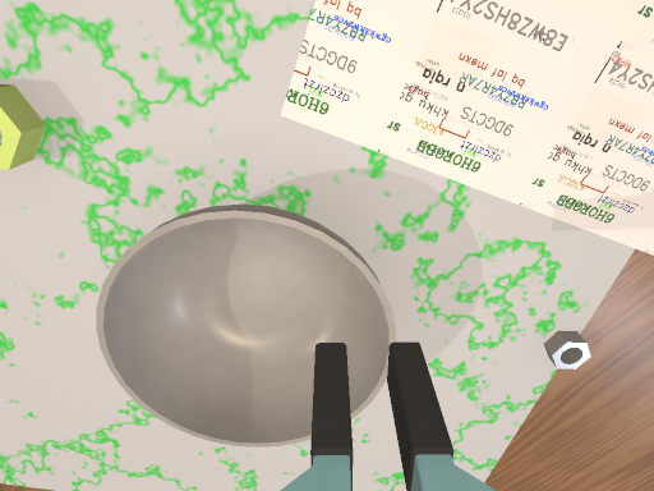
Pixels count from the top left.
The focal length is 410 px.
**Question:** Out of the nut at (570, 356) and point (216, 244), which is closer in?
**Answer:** Point (216, 244) is nearer.

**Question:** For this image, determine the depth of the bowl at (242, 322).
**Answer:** The bowl at (242, 322) sits about 226 mm away.

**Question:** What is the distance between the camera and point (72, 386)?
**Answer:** Depth: 252 mm.

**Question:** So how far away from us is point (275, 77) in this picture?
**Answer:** The camera is 174 mm from point (275, 77).

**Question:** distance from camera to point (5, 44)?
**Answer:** It's roughly 167 mm from the lens.

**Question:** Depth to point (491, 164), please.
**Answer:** Looks like 191 mm.

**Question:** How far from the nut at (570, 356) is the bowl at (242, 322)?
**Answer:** They're about 189 mm apart.

